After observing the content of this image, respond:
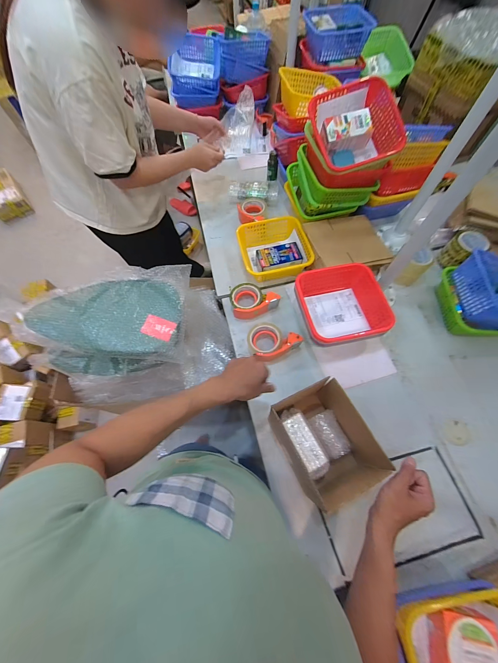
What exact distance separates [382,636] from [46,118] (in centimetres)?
122.2

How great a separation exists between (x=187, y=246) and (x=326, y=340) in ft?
5.025

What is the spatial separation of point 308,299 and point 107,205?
2.468 feet

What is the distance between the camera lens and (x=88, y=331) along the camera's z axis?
0.720 metres

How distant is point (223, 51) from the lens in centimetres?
109.9

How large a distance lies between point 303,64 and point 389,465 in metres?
1.471

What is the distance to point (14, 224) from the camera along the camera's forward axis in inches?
79.99

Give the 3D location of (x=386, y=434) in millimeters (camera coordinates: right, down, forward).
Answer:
(389, 292, 702)

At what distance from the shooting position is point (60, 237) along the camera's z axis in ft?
6.632

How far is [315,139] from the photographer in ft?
2.356

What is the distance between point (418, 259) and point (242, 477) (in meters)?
0.829

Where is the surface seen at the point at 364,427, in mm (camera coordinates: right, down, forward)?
(227, 189, 486)

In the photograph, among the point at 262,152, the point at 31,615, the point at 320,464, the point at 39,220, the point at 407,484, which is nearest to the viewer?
the point at 31,615

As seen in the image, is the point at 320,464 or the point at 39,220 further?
the point at 39,220

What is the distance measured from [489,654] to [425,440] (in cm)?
36.4

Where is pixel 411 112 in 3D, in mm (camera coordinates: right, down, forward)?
(661, -888, 1005)

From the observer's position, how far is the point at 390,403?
0.705 m

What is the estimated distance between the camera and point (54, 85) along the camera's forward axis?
1.792ft

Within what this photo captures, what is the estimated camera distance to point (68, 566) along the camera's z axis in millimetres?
150

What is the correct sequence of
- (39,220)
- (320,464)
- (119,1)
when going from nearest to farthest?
1. (320,464)
2. (119,1)
3. (39,220)

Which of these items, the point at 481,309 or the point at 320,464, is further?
the point at 481,309

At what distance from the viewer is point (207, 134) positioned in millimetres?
930
